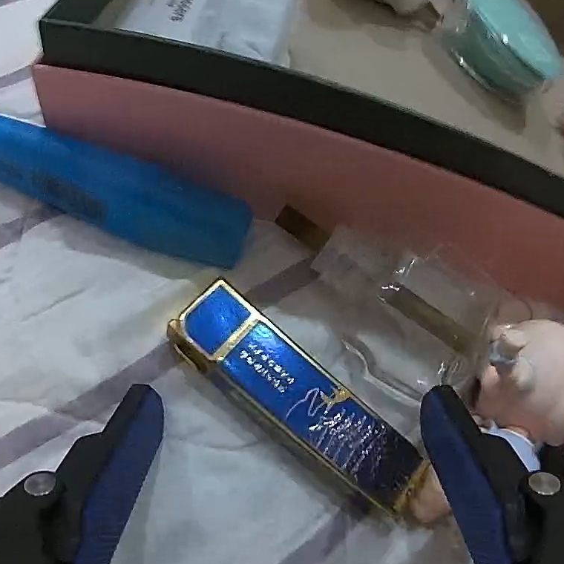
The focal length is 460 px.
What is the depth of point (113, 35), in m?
0.093
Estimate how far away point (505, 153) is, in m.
0.106
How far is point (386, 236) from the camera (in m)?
0.141
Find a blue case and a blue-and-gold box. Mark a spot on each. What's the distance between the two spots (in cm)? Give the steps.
Blue case: at (135, 199), depth: about 12.1 cm
Blue-and-gold box: at (217, 334), depth: about 11.5 cm
Gap across the image: about 4.3 cm
Depth gap = 12.1 - 11.5 = 0.6 cm
Total distance = sqrt(gap across the image^2 + depth gap^2) = sqrt(4.3^2 + 0.6^2) = 4.3 cm
